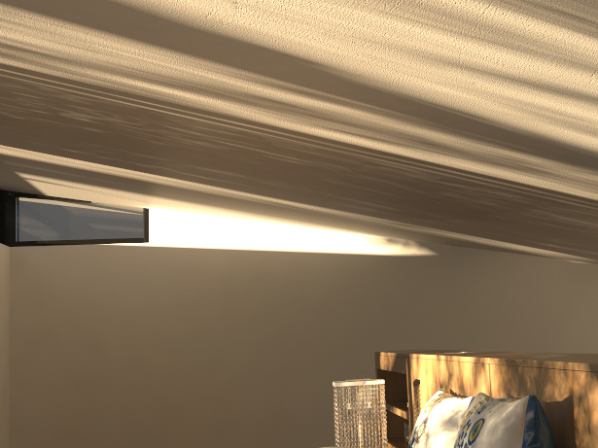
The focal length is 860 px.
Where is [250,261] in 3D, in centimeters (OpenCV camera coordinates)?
(-42, 33, 760)

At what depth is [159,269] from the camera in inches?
297

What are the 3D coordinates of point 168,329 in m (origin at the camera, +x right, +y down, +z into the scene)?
(-1.09, 0.90, 7.48)

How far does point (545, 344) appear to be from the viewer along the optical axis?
25.0 feet

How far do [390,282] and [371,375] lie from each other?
0.84 metres

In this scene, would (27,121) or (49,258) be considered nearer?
(27,121)

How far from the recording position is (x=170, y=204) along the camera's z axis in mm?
7318

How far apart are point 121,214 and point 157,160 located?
2.22 metres

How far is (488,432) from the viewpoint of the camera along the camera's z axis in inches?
85.5

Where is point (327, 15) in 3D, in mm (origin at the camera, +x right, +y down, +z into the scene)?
(95, -688, 2846)

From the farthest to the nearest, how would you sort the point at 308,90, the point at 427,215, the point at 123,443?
the point at 123,443 > the point at 427,215 > the point at 308,90

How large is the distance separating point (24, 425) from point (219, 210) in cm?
235

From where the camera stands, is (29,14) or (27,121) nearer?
(29,14)

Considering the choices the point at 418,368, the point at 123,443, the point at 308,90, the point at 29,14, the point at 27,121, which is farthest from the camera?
the point at 123,443

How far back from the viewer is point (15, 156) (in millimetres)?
6068

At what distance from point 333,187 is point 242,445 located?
2.79 meters

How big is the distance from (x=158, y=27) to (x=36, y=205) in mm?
4816

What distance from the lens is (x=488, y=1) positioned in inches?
100

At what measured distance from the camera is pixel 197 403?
7.41 meters

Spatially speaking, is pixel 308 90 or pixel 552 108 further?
pixel 308 90

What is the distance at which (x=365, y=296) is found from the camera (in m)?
7.61

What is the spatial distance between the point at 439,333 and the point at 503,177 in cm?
307

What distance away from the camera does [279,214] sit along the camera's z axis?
7123mm
